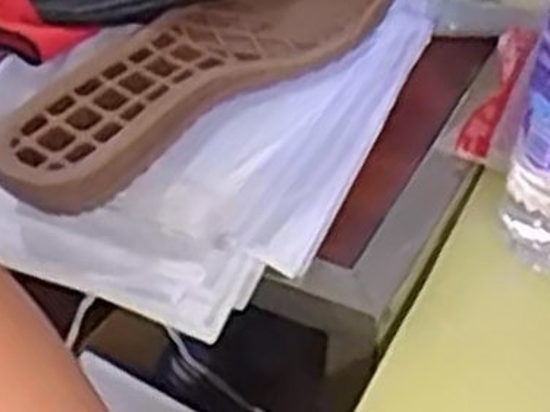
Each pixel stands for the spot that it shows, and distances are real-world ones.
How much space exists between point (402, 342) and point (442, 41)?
0.239 meters

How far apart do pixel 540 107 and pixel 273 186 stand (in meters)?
0.150

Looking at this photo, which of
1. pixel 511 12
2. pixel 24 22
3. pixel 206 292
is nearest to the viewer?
pixel 206 292

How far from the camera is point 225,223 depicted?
23.77 inches

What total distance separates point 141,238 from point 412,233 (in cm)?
14.8

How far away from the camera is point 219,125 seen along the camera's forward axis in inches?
25.39

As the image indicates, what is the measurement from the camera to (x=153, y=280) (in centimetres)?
59.3

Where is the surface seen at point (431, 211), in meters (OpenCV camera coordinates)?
(0.086, 0.003, 0.646)

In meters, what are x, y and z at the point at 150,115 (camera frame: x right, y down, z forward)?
(-0.066, -0.048, 0.620)

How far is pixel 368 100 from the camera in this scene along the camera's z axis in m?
0.677

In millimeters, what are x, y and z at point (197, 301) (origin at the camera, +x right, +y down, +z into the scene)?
(-39, 47, 584)

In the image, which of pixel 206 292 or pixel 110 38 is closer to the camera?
pixel 206 292

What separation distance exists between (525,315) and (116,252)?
0.702ft

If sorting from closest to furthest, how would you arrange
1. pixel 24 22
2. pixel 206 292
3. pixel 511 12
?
pixel 206 292 → pixel 24 22 → pixel 511 12

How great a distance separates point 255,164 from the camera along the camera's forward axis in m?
0.635

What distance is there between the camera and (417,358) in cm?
60.4

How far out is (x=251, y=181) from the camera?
2.064ft

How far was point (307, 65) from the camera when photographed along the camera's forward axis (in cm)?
68.1

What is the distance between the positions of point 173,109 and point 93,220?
0.075 metres

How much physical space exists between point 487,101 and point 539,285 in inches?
4.48

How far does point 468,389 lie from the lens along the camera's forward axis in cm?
59.1

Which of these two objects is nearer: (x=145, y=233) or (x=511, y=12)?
(x=145, y=233)

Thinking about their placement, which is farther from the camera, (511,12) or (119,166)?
(511,12)
